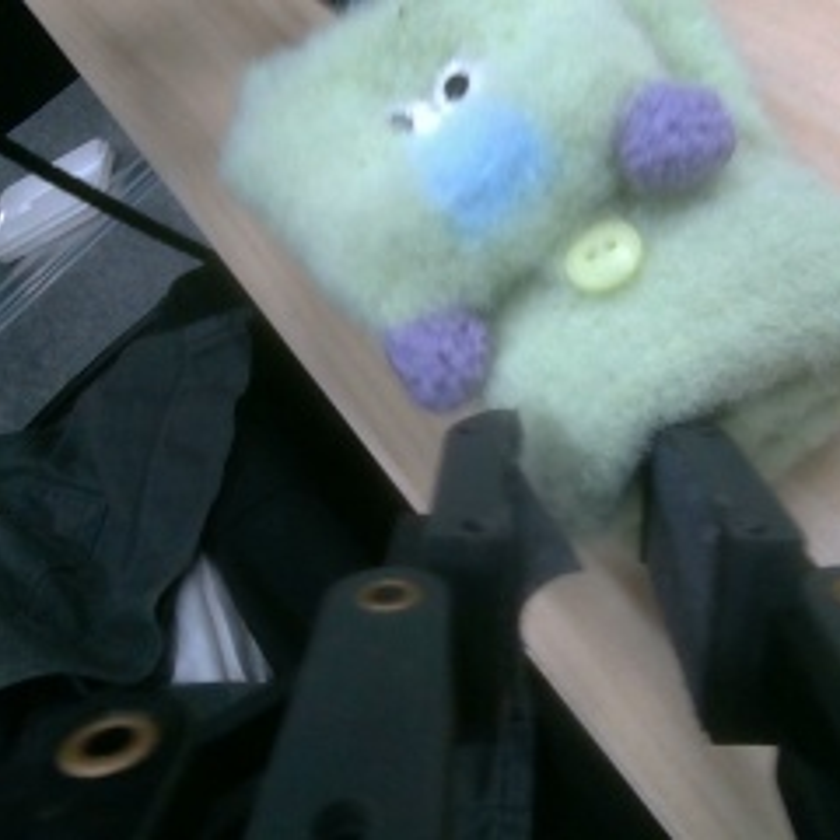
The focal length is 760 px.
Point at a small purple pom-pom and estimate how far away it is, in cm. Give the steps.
Position in the image: (677, 134)
Edge pixels: (621, 136), (733, 136)
Size in the image = 733 - 621 = 112 px
Real size ~ 1.6 cm
Distance from the camera = focal length * real size / size in the image = 760 * 1.6 / 112 = 10.9 cm
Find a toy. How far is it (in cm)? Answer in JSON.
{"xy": [530, 183], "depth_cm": 10.9}
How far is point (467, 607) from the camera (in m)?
0.071
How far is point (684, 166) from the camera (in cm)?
10.7
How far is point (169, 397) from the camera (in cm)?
29.5
